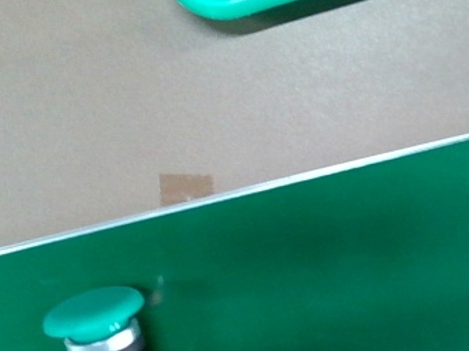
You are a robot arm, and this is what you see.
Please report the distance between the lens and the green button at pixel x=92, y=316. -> Around 0.207 m.
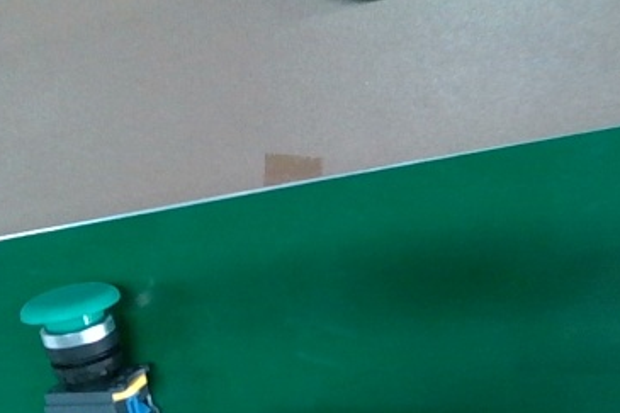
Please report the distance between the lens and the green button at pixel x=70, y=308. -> Around 0.261 m.
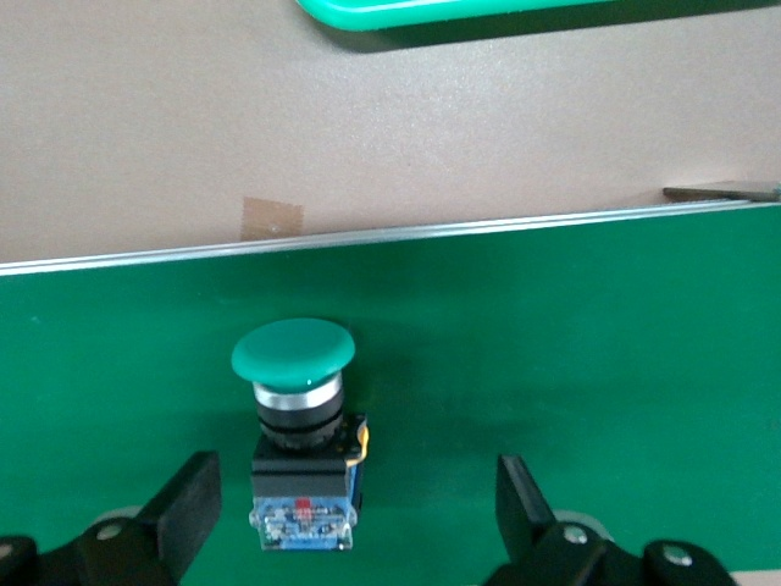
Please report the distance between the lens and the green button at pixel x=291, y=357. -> Around 0.149 m.
